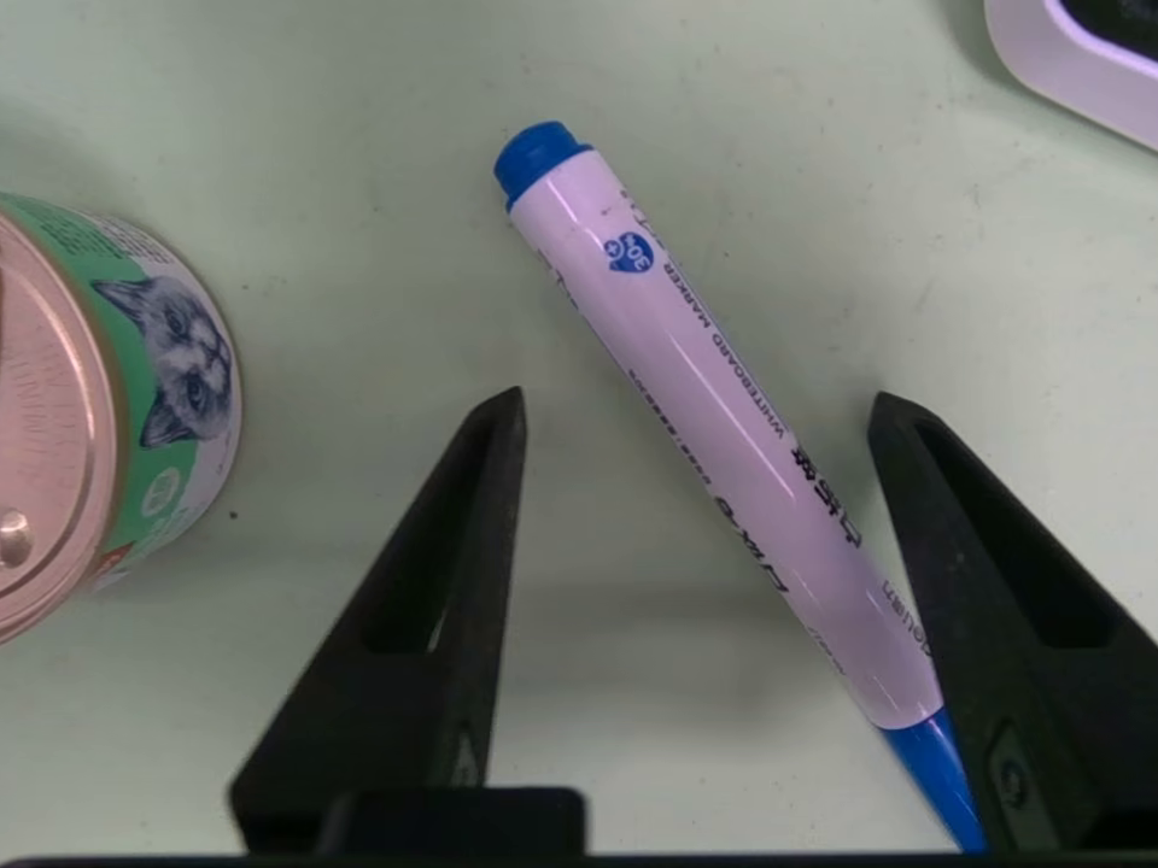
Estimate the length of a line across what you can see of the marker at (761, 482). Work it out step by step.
Physical size ≈ 1.5 cm
Endpoints: (722, 511), (803, 453)
Size in pixels = √((803 − 722)² + (511 − 453)²) = 100 px
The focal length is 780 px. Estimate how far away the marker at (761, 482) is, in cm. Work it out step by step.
Distance from the camera = focal length × physical size ÷ size in pixels = 780 × 1.5 ÷ 100 = 11.7 cm
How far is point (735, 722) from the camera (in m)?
0.138
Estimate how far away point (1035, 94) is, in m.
0.120
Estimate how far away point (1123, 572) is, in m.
0.131
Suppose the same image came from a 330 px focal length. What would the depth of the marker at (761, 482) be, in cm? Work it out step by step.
Distance from the camera = focal length × physical size ÷ size in pixels = 330 × 1.5 ÷ 100 = 5.0 cm
